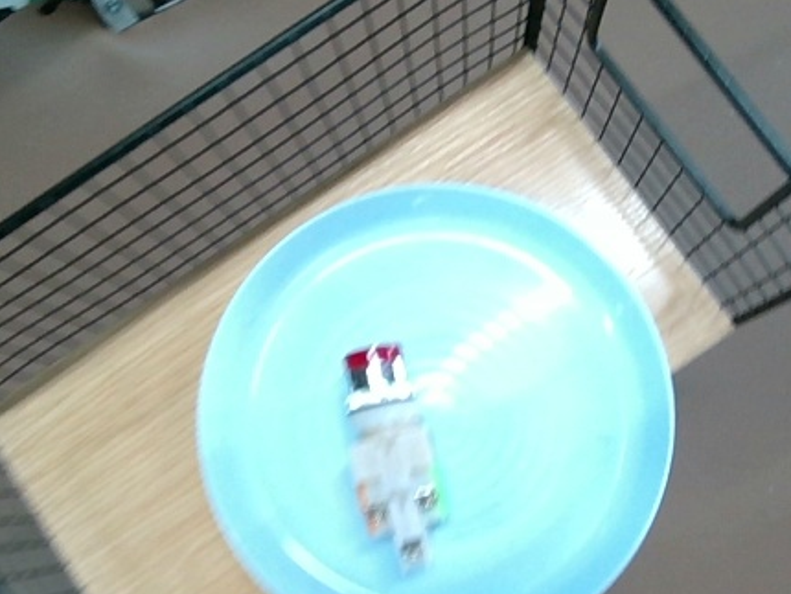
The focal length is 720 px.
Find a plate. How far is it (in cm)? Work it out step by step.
Position in the image: (530, 344)
Endpoints: (197, 422), (672, 422)
Apparent size = 672 − 197 = 475 px
Real size ≈ 18.5 cm
Distance = focal length × real size ÷ apparent size = 720 × 18.5 ÷ 475 = 28.0 cm
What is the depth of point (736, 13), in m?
0.470
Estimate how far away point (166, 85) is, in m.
0.482
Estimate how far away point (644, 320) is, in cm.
27.7
